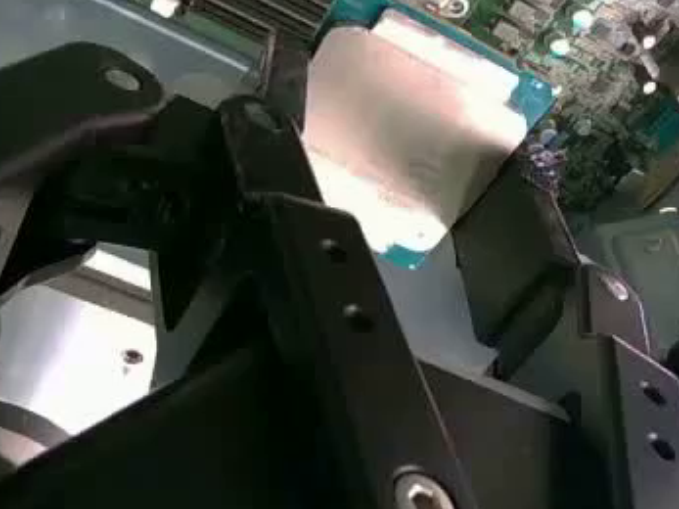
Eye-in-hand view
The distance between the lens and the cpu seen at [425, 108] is 142 millimetres.
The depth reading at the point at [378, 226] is 146 millimetres.
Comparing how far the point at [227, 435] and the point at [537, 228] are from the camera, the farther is the point at [537, 228].
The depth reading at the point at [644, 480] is 82 millimetres.
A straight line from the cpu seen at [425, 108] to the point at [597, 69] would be 214 millimetres long.
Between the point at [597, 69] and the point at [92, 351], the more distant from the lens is the point at [92, 351].
